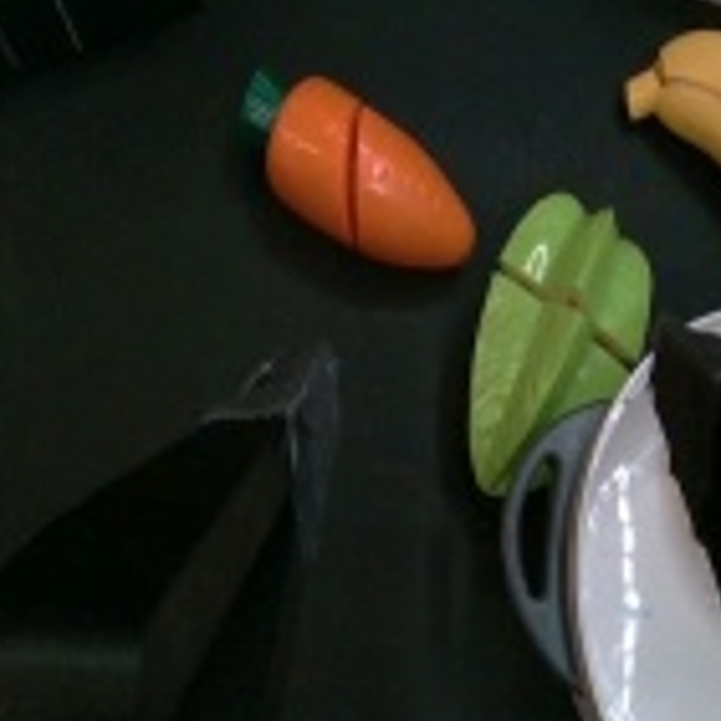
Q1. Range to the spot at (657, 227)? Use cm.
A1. about 27.6 cm

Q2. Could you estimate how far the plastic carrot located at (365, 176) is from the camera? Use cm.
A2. about 24.9 cm

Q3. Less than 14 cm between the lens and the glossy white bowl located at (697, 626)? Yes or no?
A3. no

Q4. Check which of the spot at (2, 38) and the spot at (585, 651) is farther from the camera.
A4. the spot at (2, 38)

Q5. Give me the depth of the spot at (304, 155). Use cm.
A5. about 25.3 cm

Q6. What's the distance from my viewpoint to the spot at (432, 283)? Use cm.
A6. about 27.4 cm

